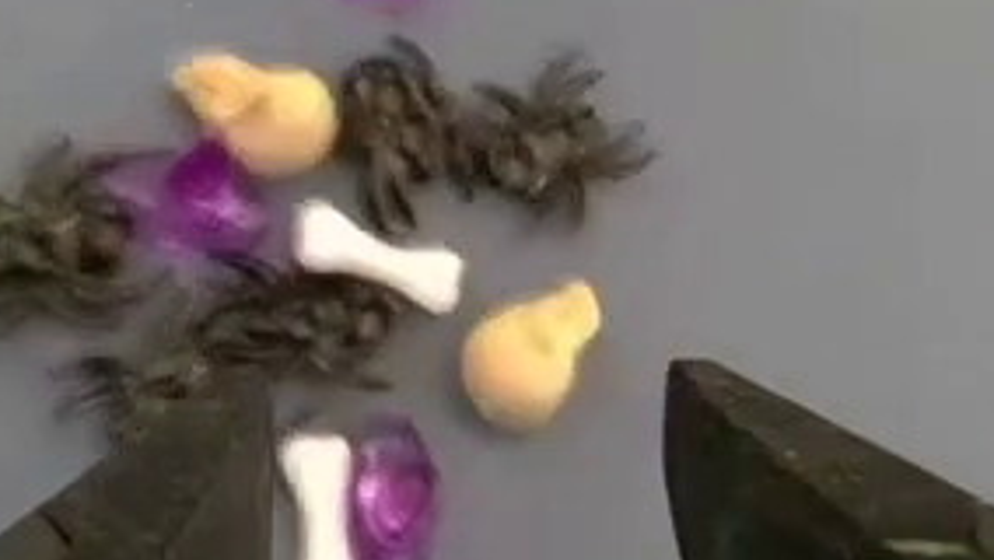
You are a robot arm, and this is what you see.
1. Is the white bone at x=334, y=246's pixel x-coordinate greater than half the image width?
No.
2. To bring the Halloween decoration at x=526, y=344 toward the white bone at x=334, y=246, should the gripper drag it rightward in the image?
No.
